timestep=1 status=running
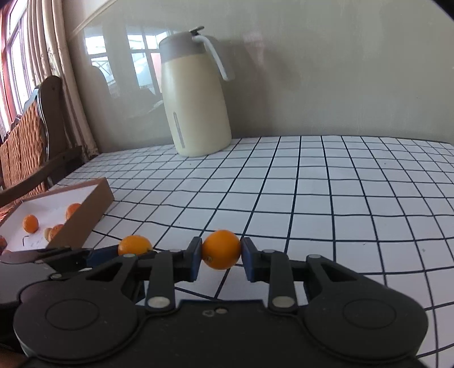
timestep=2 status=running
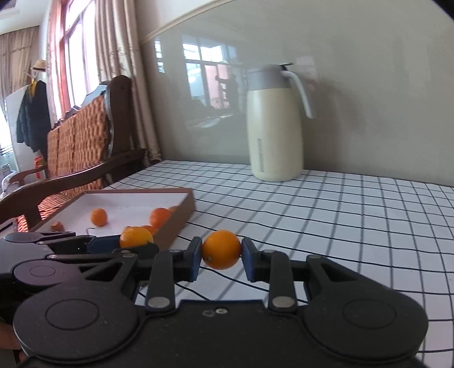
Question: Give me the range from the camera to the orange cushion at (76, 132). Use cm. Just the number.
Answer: 95.0

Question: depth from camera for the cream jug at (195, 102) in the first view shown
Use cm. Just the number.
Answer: 38.7

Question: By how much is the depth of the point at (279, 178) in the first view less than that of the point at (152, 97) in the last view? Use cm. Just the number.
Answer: 48.8

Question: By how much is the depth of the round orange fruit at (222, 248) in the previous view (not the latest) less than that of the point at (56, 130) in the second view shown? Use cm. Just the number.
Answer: 116.9

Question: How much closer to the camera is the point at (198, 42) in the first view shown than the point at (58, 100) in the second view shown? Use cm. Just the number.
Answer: 109.9

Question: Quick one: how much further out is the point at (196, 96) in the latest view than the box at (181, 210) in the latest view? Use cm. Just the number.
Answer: 32.2

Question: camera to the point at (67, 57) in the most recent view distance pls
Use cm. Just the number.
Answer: 135.8

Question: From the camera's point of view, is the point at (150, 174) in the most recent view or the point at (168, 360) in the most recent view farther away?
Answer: point at (150, 174) in the most recent view

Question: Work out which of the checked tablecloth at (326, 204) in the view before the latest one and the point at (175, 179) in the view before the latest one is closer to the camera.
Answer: checked tablecloth at (326, 204) in the view before the latest one

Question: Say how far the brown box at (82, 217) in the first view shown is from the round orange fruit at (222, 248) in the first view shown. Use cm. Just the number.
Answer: 24.3

